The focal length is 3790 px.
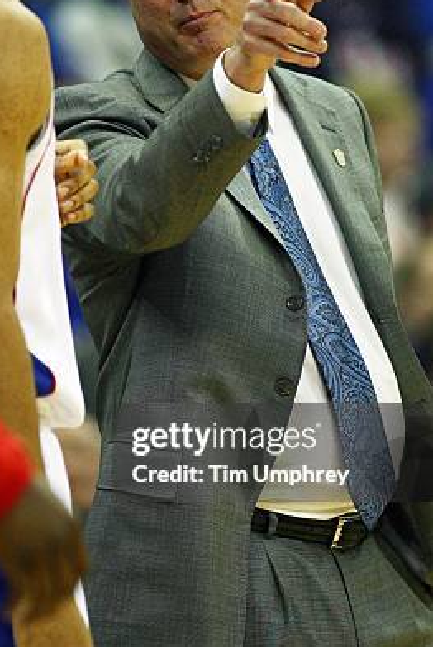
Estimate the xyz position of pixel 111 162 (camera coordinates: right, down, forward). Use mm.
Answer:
(-171, -262, 6161)

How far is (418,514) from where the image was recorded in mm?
6514

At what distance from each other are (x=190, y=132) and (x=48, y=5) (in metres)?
10.1

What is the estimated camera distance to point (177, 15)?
652 centimetres

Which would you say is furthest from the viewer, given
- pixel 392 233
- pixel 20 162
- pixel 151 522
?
pixel 392 233

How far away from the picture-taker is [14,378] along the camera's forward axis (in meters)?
4.89

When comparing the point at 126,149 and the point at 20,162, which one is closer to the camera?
the point at 20,162

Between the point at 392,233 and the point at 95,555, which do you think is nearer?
the point at 95,555

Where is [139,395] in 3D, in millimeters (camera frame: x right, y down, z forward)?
(-124, 116, 6145)

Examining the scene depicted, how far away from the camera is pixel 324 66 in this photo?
15.9m

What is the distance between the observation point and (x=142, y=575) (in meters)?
6.01

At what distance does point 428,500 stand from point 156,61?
0.91 m

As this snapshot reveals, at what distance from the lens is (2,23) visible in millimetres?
5006

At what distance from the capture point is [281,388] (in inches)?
242

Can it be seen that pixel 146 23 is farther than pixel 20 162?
Yes

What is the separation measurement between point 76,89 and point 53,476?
5.11ft

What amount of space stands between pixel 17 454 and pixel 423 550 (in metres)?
2.95

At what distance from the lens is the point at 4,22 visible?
5010mm

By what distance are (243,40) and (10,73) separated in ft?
2.40

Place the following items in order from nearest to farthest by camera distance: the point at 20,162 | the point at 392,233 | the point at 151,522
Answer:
the point at 20,162 < the point at 151,522 < the point at 392,233

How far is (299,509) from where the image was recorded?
20.4ft

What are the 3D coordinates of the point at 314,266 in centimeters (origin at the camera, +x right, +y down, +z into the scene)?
(17, -10, 642)

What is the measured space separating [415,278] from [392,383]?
7847mm
